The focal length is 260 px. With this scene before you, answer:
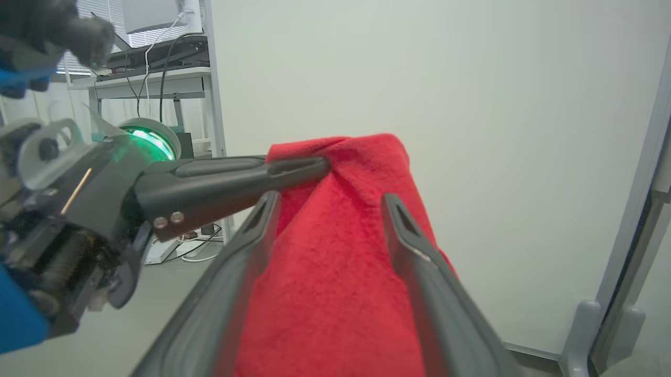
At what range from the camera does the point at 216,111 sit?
0.754m

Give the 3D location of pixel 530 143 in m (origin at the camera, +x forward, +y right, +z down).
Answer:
(0.485, 0.380, -0.083)

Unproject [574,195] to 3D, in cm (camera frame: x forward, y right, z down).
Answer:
(47.9, 46.6, 1.7)

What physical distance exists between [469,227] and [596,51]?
0.389 m

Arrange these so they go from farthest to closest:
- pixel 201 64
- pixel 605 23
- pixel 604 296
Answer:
pixel 201 64
pixel 604 296
pixel 605 23

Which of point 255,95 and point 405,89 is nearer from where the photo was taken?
point 405,89

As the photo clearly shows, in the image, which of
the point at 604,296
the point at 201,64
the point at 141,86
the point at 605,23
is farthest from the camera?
the point at 141,86

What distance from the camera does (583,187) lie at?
0.469 m

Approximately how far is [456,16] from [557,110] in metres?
0.256

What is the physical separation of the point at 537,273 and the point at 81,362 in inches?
45.40

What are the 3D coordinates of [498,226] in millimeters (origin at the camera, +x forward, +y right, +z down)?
(547, 355, 86)

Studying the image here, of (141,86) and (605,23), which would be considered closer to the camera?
(605,23)

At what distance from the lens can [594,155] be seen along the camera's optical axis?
450mm

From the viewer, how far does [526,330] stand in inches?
22.93

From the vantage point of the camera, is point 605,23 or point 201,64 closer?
point 605,23

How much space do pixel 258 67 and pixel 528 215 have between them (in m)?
0.723

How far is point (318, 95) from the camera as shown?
24.62 inches

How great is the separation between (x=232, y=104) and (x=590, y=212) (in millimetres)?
877

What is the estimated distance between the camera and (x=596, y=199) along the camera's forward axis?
1.526 feet

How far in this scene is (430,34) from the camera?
0.500m

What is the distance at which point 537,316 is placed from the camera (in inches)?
22.20

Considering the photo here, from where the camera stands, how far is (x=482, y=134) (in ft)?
1.683

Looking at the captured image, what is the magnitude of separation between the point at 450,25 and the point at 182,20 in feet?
2.921
